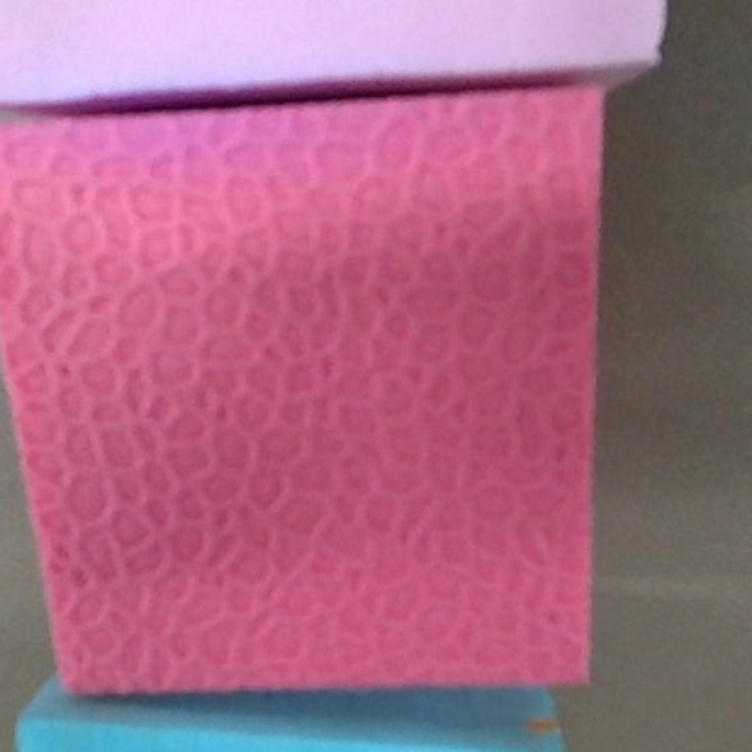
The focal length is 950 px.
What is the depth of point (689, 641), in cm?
16.2
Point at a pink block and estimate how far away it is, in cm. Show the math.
Location: (295, 327)
Edge pixels: (10, 401), (592, 384)
Size in the image = sqrt((592 - 10)**2 + (401 - 384)**2) = 582 px
Real size ~ 5.7 cm
Distance = focal length * real size / size in the image = 950 * 5.7 / 582 = 9.3 cm
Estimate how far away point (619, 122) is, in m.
0.135
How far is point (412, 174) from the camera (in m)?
0.086
